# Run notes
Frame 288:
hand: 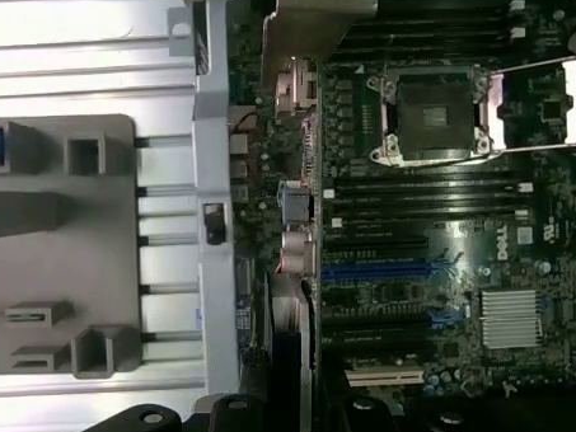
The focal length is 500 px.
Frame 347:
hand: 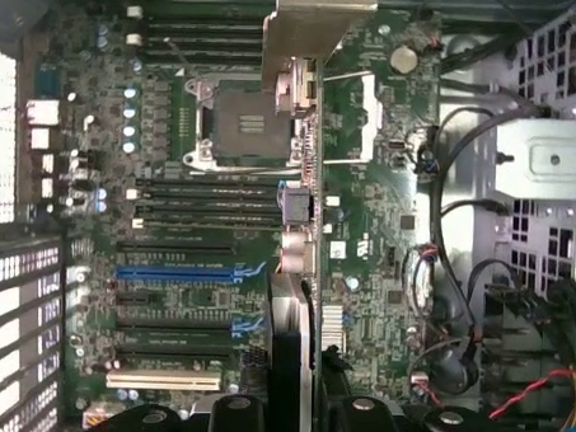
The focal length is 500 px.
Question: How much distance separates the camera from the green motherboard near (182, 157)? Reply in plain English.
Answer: The camera is 380 mm from the green motherboard near (182, 157).

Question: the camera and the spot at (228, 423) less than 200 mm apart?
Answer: Yes.

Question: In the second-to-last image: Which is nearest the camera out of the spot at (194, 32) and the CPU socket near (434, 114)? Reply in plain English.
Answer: Closer: the spot at (194, 32)

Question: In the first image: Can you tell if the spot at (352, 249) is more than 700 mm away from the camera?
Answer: No.

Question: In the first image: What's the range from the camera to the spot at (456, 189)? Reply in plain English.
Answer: Its depth is about 390 mm.

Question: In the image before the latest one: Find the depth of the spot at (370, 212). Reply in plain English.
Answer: Roughly 388 mm.

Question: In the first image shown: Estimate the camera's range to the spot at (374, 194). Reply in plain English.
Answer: Roughly 387 mm from the viewpoint.

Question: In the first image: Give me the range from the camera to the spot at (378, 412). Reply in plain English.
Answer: 103 mm, roughly.

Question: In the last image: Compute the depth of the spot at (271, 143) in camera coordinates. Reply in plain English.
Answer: I'd estimate 380 mm.

